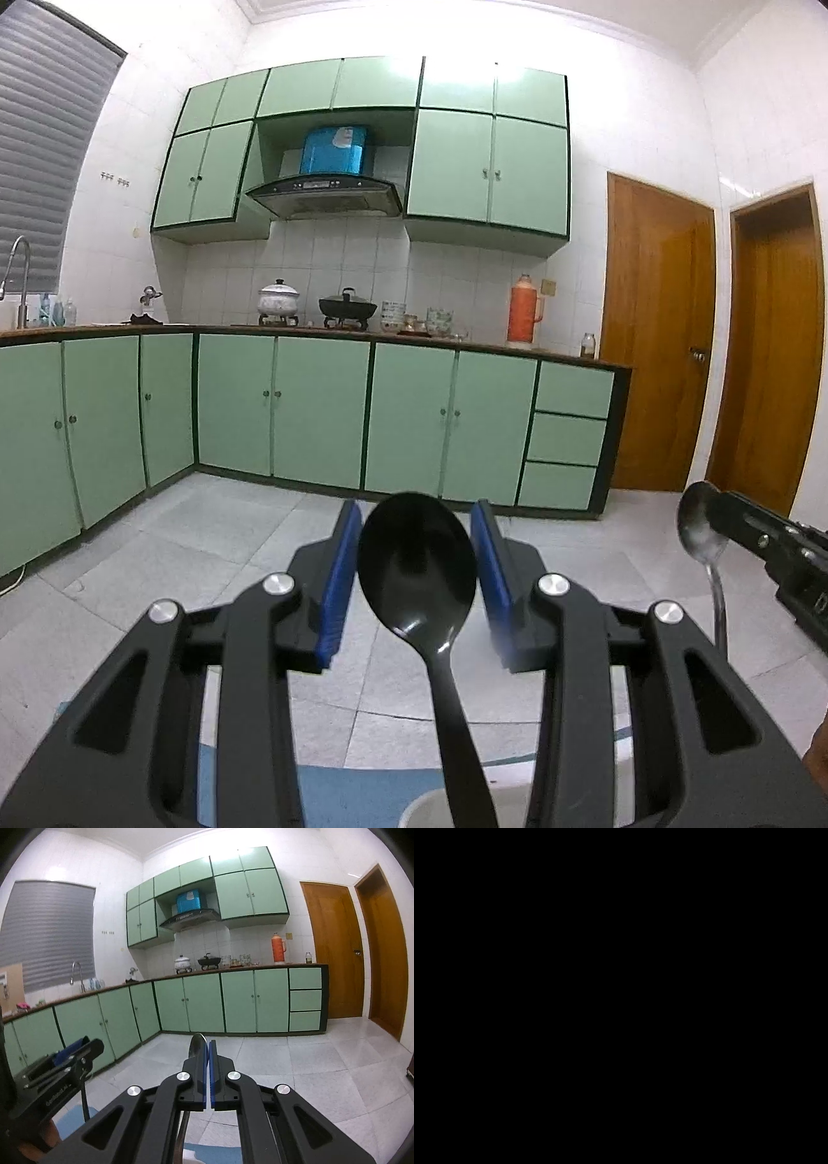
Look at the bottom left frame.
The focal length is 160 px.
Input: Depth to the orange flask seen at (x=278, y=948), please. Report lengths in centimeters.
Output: 148 centimeters.
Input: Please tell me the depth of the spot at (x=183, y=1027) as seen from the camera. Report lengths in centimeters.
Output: 206 centimeters.
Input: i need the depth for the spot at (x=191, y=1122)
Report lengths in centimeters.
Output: 71 centimeters.
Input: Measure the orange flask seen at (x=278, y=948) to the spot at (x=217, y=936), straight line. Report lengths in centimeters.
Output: 99 centimeters.
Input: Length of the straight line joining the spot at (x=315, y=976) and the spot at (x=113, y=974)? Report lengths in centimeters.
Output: 256 centimeters.
